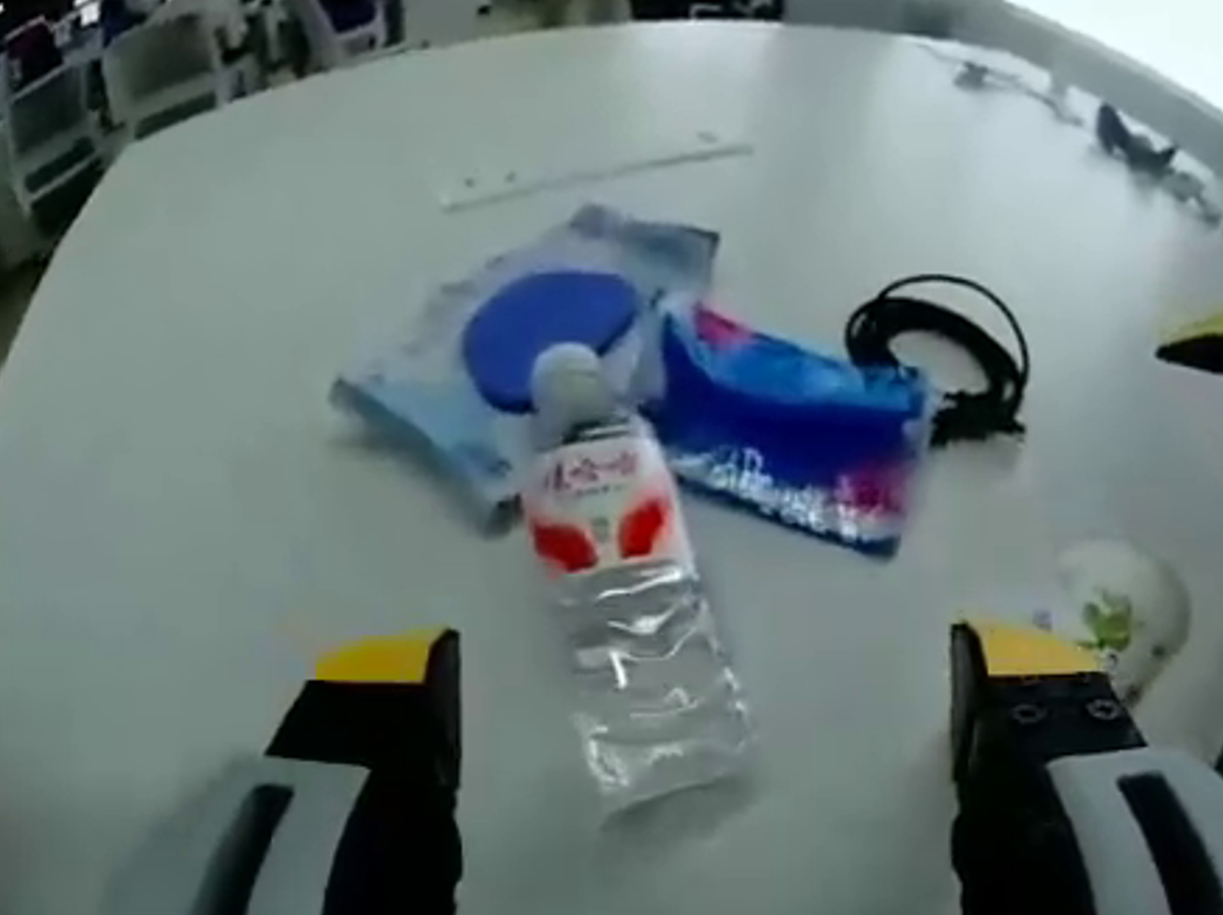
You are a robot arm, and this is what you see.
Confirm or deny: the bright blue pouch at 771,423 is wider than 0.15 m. No
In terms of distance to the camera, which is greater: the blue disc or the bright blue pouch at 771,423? The blue disc is the more distant one.
